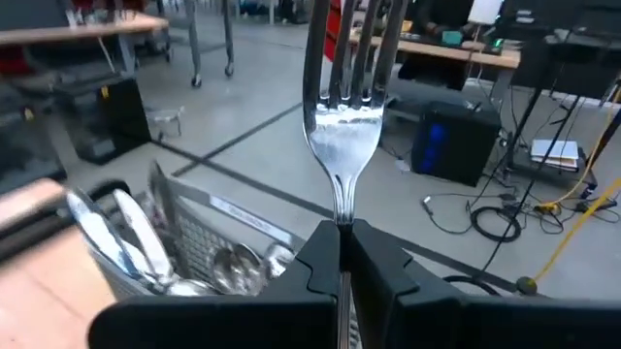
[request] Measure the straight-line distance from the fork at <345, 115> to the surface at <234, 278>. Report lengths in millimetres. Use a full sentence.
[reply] Going straight from the fork at <345, 115> to the surface at <234, 278> covers 262 mm.
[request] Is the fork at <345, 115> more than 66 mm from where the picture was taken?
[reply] yep
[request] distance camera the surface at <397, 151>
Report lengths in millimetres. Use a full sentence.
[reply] The range from the camera to the surface at <397, 151> is 2524 mm.
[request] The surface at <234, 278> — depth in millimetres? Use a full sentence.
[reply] Seen from the camera, the surface at <234, 278> lies at a depth of 320 mm.
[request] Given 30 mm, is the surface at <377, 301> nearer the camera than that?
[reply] nope
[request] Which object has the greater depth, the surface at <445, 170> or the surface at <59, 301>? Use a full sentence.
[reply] Between the surface at <445, 170> and the surface at <59, 301>, the one lying at greater depth is the surface at <445, 170>.
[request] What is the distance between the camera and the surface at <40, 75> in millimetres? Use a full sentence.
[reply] From the viewpoint of this photo, the surface at <40, 75> is 2658 mm away.
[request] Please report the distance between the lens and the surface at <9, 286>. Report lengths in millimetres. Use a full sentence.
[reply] The z-distance from the camera to the surface at <9, 286> is 450 mm.
